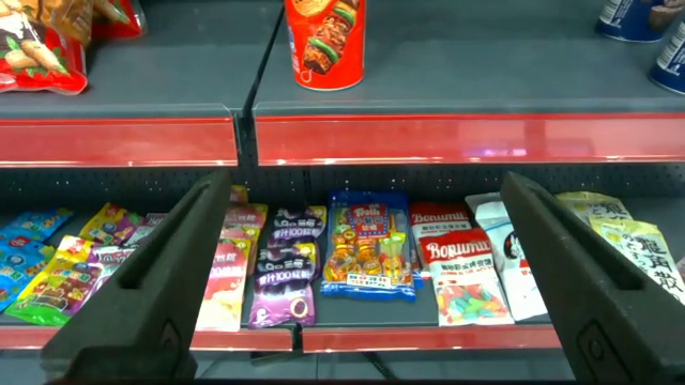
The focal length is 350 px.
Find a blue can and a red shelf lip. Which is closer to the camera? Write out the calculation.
Blue can: at (636, 20), depth ≈ 37.0 cm
Red shelf lip: at (597, 137), depth ≈ 32.2 cm
Depths: 32.2 < 37.0
Closer: red shelf lip
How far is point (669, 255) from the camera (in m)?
0.652
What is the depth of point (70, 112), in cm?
33.4
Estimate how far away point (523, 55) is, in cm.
37.6
